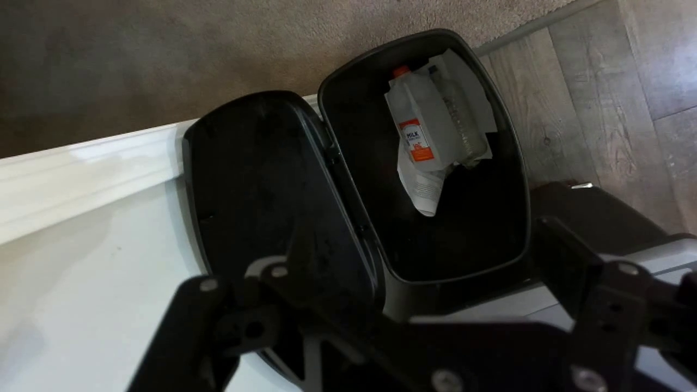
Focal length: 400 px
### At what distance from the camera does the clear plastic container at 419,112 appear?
89.1 centimeters

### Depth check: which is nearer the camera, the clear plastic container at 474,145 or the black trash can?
The black trash can

